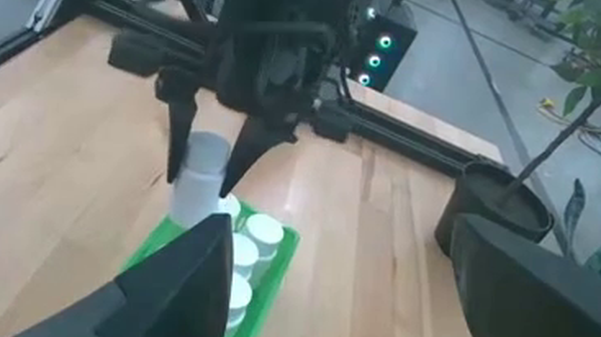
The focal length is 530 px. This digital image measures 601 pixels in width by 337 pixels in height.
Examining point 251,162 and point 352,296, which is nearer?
point 251,162

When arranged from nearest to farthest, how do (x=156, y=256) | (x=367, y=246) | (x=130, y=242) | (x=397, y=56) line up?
1. (x=156, y=256)
2. (x=130, y=242)
3. (x=367, y=246)
4. (x=397, y=56)

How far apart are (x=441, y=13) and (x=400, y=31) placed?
8.570 feet

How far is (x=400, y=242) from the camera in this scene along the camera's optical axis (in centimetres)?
67.9

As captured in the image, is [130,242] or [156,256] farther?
[130,242]

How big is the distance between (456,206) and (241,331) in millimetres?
360

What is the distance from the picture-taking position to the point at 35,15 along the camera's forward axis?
0.71 meters

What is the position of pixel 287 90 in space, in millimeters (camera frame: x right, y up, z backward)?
(-9, 50, -340)

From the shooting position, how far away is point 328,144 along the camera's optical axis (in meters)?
0.80

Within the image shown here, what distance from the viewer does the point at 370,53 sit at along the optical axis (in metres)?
3.05

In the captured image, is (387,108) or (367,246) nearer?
(367,246)

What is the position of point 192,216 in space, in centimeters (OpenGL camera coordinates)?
(-8.6, -3.8, -41.9)

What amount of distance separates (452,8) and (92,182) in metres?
5.23

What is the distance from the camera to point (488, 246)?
88mm

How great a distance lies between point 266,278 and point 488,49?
491.5 centimetres

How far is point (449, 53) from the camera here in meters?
4.48

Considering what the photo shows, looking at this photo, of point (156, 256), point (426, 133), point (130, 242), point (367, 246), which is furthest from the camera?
point (426, 133)

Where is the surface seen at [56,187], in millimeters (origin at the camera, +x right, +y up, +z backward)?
(-239, -18, -509)

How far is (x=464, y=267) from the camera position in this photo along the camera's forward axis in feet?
0.33

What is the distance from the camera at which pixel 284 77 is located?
0.34 meters

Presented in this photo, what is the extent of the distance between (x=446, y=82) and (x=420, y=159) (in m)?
3.20

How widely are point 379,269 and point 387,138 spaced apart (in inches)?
11.54

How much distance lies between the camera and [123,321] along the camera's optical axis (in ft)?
0.21
